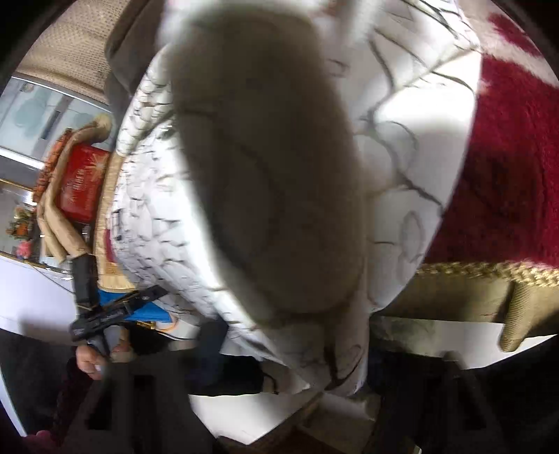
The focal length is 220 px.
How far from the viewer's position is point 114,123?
0.603 meters
